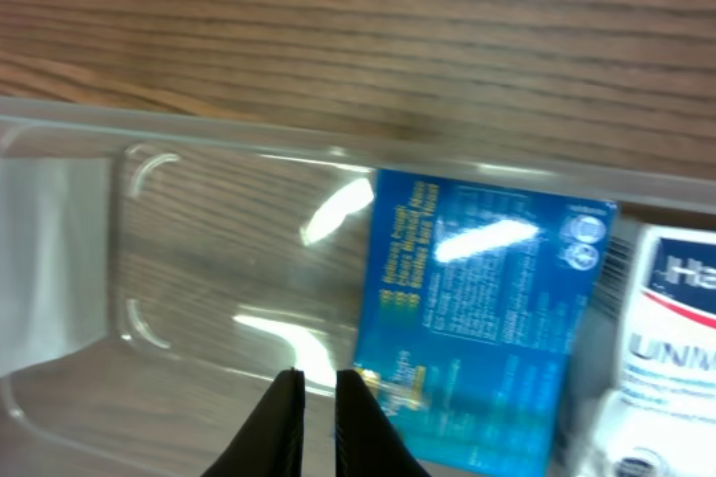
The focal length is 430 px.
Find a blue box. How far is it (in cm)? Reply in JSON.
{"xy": [488, 251], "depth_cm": 15.2}
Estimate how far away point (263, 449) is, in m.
0.060
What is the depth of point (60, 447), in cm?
25.8
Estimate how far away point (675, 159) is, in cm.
16.5
